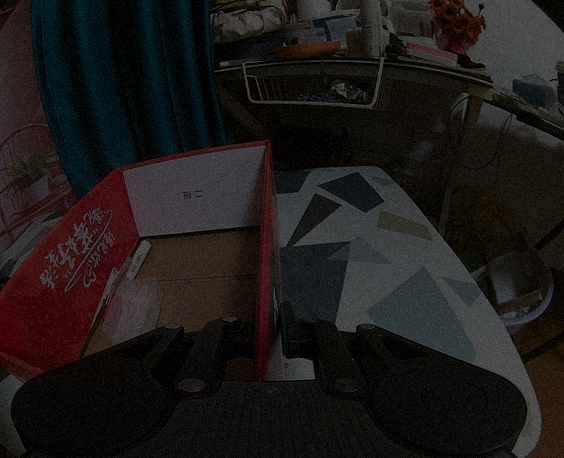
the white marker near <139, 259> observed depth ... 34.3 cm
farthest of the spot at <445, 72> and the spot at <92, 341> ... The spot at <445, 72>
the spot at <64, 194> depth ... 90.1 cm
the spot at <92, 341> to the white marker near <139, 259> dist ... 14.3 cm
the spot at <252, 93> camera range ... 64.2 cm
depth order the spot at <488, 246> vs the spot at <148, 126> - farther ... The spot at <488, 246>
